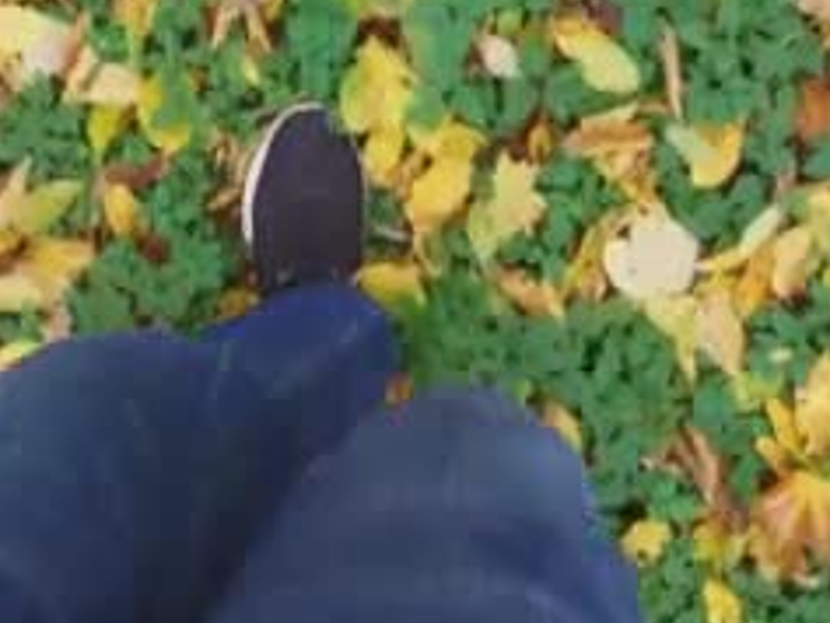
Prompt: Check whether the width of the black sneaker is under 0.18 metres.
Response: yes

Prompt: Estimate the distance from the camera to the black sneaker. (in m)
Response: 3.16 metres

